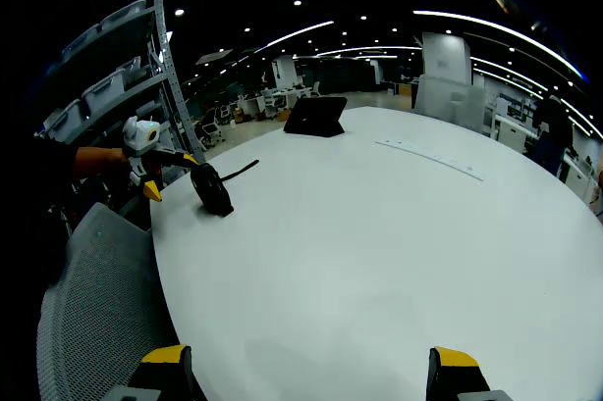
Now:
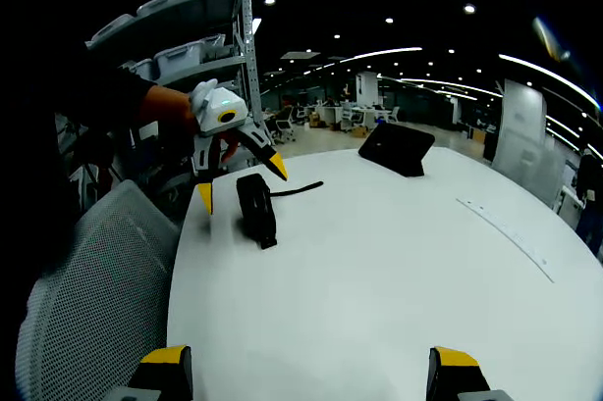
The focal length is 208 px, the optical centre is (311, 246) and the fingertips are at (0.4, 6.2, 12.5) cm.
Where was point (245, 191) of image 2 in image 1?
[199, 177]
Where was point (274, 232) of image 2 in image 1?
[230, 203]
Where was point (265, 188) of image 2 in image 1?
[214, 172]
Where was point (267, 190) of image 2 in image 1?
[216, 173]
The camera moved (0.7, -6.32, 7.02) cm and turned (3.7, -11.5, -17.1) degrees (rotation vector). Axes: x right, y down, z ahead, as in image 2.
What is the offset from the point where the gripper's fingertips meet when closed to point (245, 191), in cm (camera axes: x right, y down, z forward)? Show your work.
In image 1: (199, 177)
Lens distortion: too large to triangulate
Estimated depth ≈ 30.1 cm
Right of the camera ≈ -10.1 cm
Down from the camera ≈ -8.4 cm
From the fingertips = (right, down, depth) - fingertips = (-10.1, -8.4, 30.1) - (0.4, 6.2, 12.5) = (-10.5, -14.6, 17.6) cm
Would closing now pinch that exact spot? no
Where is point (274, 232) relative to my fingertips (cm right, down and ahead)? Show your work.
In image 1: (230, 203)
Lens distortion: too large to triangulate
Estimated depth ≈ 30.0 cm
Right of the camera = (x - centre x) × depth / focal length = (274 - 311) × 30.0 / 208 = -5.3 cm
Down from the camera = (y - centre y) × depth / focal length = (232 - 246) × 30.0 / 208 = -2.0 cm
From the fingertips = (right, down, depth) - fingertips = (-5.3, -2.0, 30.0) - (0.4, 6.2, 12.5) = (-5.7, -8.2, 17.5) cm
Would closing now pinch that exact spot? no
